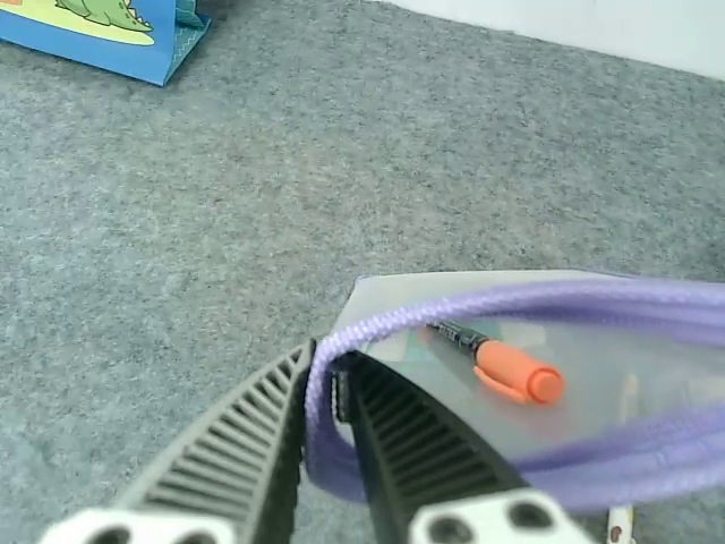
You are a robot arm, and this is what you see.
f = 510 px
<question>Which is farther away in this picture, the surface at x=92, y=328 or the surface at x=472, y=85?
(A) the surface at x=472, y=85
(B) the surface at x=92, y=328</question>
<answer>A</answer>
<question>Say whether the surface at x=186, y=307 is located less than 61 cm from the camera that shot this.
(A) No
(B) Yes</question>
<answer>B</answer>
<question>If I'm looking through this camera, how far away is the surface at x=275, y=66?
(A) 25 cm
(B) 39 cm</question>
<answer>B</answer>
<question>Depth-wise, the surface at x=112, y=478 or the surface at x=281, y=82: which comes first?
(A) the surface at x=112, y=478
(B) the surface at x=281, y=82</question>
<answer>A</answer>
